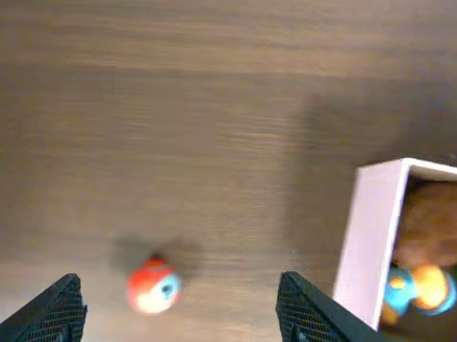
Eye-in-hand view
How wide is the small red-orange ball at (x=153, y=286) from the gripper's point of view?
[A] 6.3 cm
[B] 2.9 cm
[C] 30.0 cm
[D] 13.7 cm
[A]
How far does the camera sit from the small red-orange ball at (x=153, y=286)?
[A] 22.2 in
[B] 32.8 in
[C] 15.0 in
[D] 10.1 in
[C]
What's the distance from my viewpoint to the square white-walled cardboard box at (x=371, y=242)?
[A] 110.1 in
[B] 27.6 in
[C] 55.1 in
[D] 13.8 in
[D]
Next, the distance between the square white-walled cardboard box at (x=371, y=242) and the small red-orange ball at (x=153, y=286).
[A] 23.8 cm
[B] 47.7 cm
[A]
